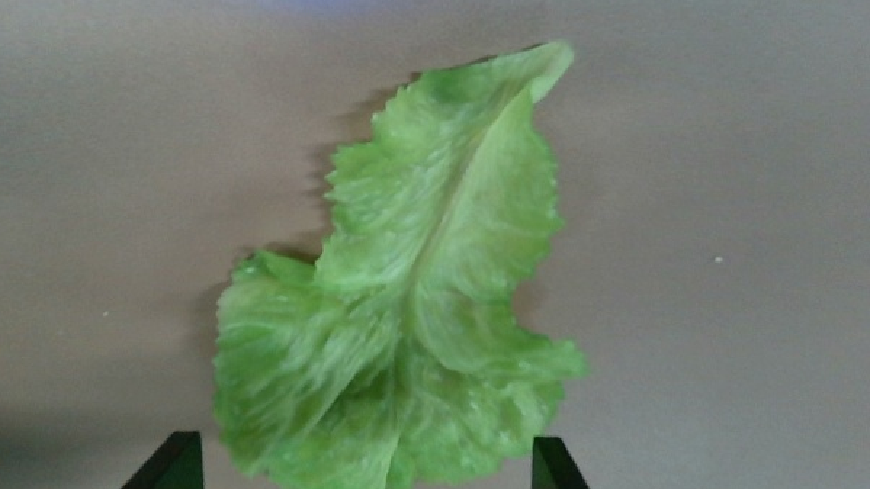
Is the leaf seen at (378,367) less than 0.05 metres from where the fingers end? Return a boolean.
True
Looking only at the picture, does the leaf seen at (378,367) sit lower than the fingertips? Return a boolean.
False
